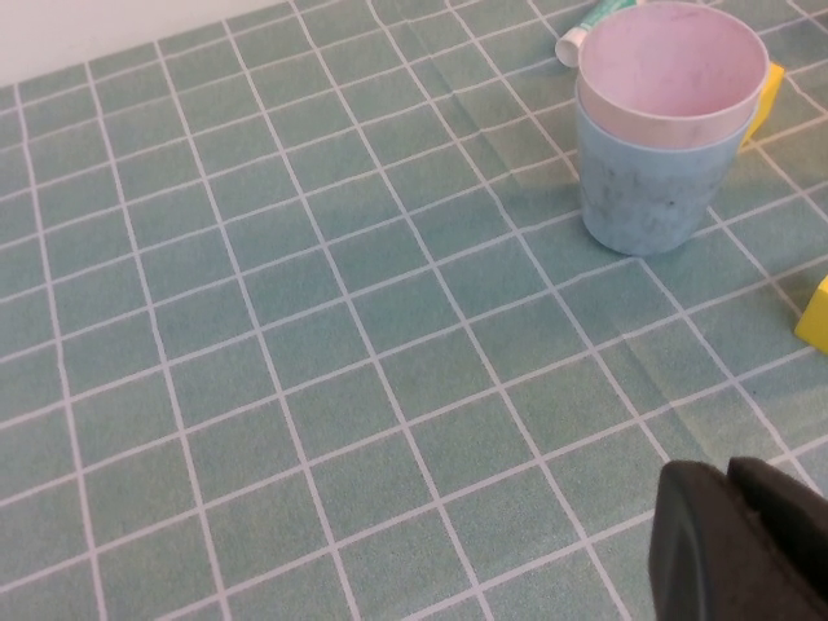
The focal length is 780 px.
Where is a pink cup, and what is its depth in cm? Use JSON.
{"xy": [674, 71], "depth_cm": 37.4}
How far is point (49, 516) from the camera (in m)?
0.347
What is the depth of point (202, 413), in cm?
37.1
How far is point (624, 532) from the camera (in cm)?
32.1
